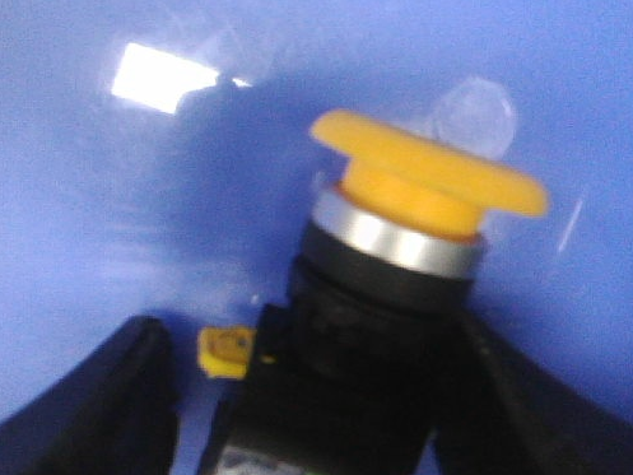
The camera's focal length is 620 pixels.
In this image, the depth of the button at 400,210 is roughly 0.096 meters.
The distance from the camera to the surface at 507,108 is 0.122 meters.
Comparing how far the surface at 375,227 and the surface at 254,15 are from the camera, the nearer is the surface at 375,227.
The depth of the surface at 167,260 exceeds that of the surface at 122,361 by 0.022 meters.
